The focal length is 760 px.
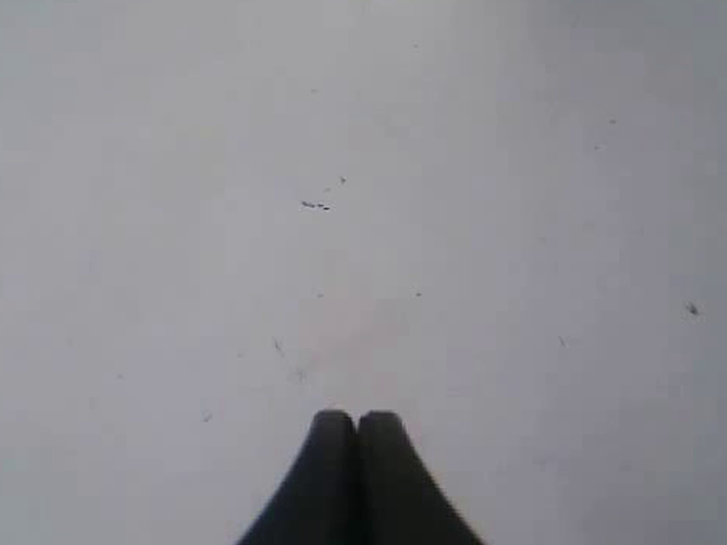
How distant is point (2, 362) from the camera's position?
0.295 metres

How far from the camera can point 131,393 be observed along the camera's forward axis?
0.884 ft

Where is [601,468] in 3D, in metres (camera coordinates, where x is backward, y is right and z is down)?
(-0.210, 0.065, 0.053)

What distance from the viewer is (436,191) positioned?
298 mm

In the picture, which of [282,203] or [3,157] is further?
[3,157]

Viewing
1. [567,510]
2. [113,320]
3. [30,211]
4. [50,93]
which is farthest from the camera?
[50,93]

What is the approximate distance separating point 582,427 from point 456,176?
0.119 meters

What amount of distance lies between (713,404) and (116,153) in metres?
0.282

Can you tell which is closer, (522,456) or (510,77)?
(522,456)

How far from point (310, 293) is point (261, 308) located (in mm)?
19

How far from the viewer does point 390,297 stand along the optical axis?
269 mm

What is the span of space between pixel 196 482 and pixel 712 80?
0.799 ft

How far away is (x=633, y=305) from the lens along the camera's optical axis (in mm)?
242

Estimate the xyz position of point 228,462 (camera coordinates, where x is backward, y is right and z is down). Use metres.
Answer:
(-0.241, -0.043, 0.060)

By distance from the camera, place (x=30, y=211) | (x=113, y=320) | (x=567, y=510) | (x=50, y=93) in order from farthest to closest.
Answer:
(x=50, y=93), (x=30, y=211), (x=113, y=320), (x=567, y=510)

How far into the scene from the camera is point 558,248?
26.5 centimetres

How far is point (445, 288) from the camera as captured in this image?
0.266m

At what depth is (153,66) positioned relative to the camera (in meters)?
0.411

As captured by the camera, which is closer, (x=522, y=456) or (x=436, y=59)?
(x=522, y=456)

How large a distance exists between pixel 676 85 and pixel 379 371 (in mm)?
168

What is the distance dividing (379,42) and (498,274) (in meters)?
0.164

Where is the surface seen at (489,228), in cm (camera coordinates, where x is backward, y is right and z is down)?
(-27.9, 4.6, -1.6)

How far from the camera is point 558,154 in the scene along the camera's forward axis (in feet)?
0.968
